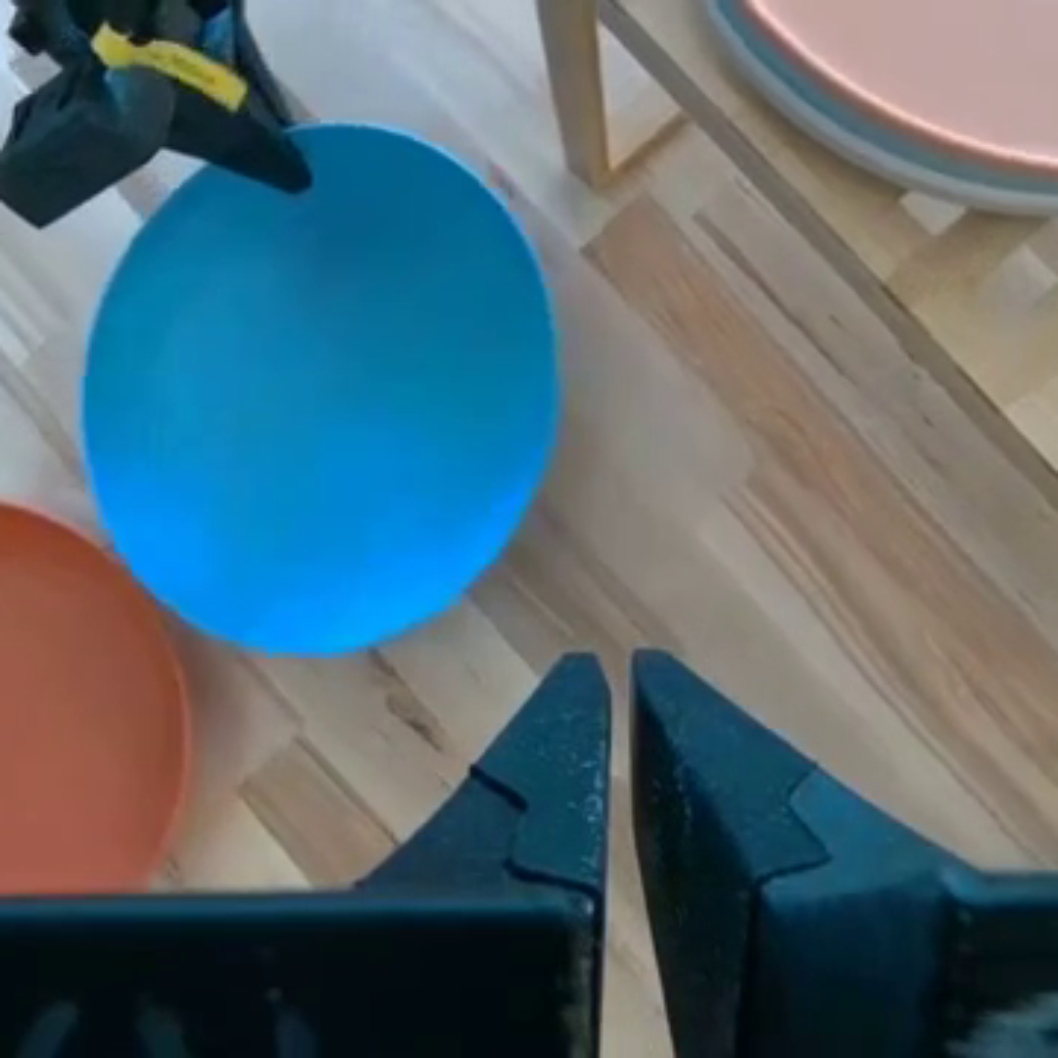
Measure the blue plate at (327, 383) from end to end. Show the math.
True size ≈ 20.0 cm
Edge pixels: (320, 124), (320, 656)
Size in pixels = 656 − 124 = 532 px
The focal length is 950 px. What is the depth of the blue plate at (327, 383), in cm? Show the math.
Depth = focal length × true size / size in pixels = 950 × 20.0 / 532 = 35.7 cm
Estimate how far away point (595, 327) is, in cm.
40.4
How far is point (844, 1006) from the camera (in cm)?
4.9
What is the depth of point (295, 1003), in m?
0.035
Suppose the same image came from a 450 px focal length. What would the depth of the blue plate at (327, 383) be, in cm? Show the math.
Depth = focal length × true size / size in pixels = 450 × 20.0 / 532 = 16.9 cm
